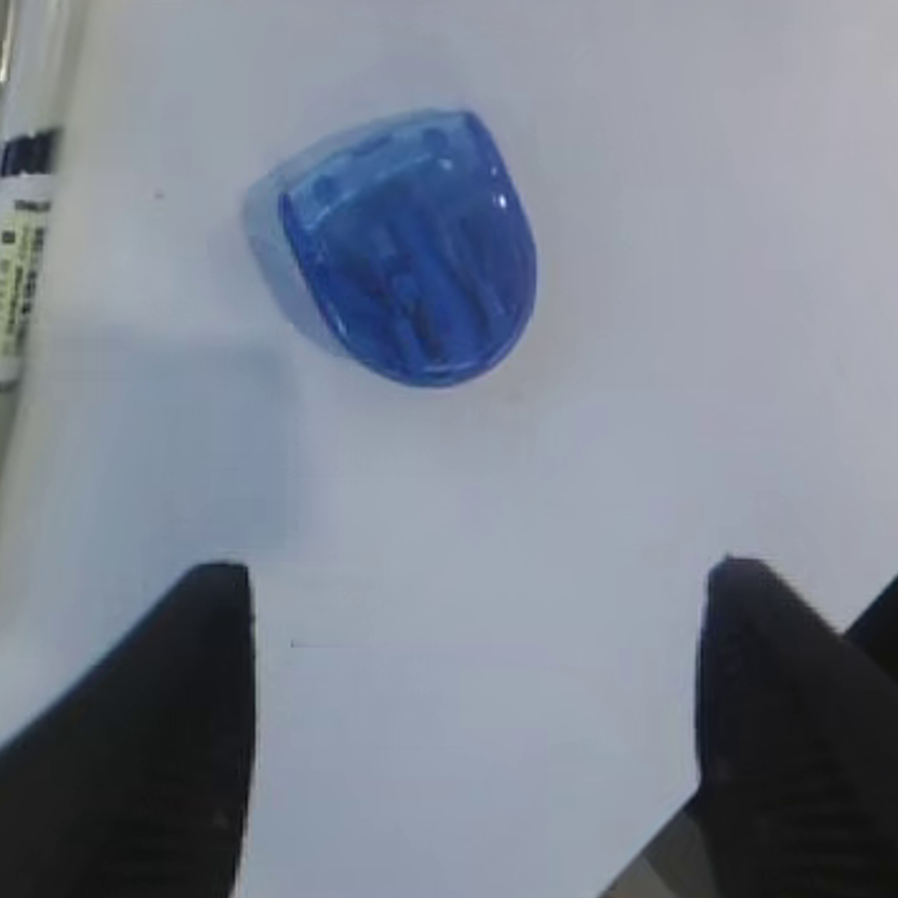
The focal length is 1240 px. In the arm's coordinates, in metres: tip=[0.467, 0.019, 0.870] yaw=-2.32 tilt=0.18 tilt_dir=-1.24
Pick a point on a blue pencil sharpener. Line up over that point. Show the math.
Blue pencil sharpener: at (408, 251)
Spot straight below the gripper: (424, 389)
Gap right in the image ≈ -0.004 m
Gap up in the image ≈ 0.026 m
Image right, in the arm's axes = (cos(yaw), sin(yaw)) = (cos(-2.32), sin(-2.32)) = (-0.681, -0.732)
Image up, in the arm's axes = (-sin(yaw), cos(yaw)) = (0.732, -0.681)
Move = gap right × image right + gap up × image up = -0.004 × (-0.681, -0.732) + 0.026 × (0.732, -0.681) = (0.022, -0.015) m
Target = tip + move = (0.467, 0.019) + (0.022, -0.015) = (0.489, 0.004) m
Distance to move = √(0.022² + (-0.015)²) = 0.027 m
Lined up to begin with (within 0.02 m)? 0.027 ≥ 0.02, so no
